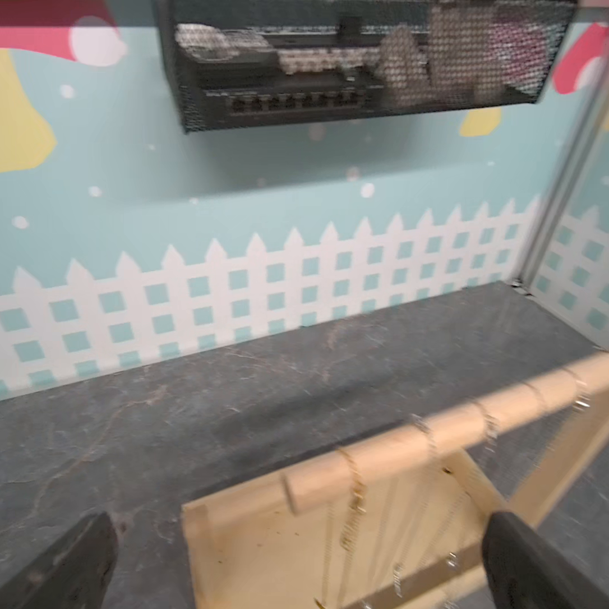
To point the jaws dead-on at the jewelry display stand seen at (354, 571), how much should they move horizontally and vertically in the end effector's frame?
Answer:
Right by 6.1 cm, then down by 26.6 cm
After a 30 cm push forward along its pointing axis, is the end effector still shy of the jewelry display stand seen at (354, 571)?
Answer:
Nope
